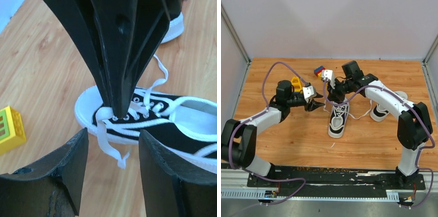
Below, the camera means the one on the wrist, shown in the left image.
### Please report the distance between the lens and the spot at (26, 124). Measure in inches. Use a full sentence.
The camera sees the spot at (26, 124) at a depth of 14 inches.

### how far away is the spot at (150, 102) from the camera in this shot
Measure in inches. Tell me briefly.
The depth of the spot at (150, 102) is 10 inches.

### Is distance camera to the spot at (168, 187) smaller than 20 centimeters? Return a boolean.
true

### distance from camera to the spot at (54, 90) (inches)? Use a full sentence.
Relative to the camera, the spot at (54, 90) sits at a depth of 15 inches.

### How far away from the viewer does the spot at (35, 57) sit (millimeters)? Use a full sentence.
From the viewpoint of this photo, the spot at (35, 57) is 448 millimeters away.

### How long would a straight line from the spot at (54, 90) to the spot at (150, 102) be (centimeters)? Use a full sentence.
The direct distance between the spot at (54, 90) and the spot at (150, 102) works out to 21 centimeters.

